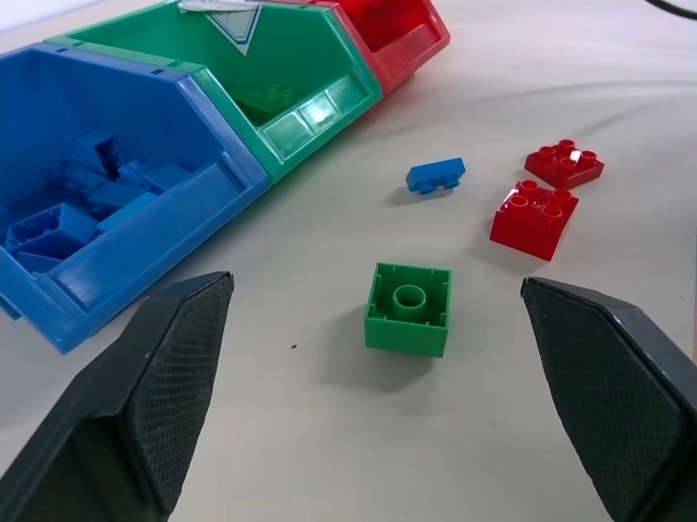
[request] A curtain is lowered over the photo from its top edge. Which of the green block at (407, 310) or the red block at (530, 220) gets covered first?
A) the green block
B) the red block
[reply] B
[request] If you packed items into a bag while scanning the picture left to right, would the green block at (407, 310) go in after the red block at (530, 220)?
A) no
B) yes
[reply] A
[request] Two claims: the red block at (530, 220) is to the left of the blue block at (425, 178), or the red block at (530, 220) is to the right of the blue block at (425, 178), from the camera's view. Which direction appears in the true claim: right or left?
A) left
B) right
[reply] B
[request] Viewed upside down, would the green block at (407, 310) look lower in the photo than the blue block at (425, 178)?
A) no
B) yes
[reply] A
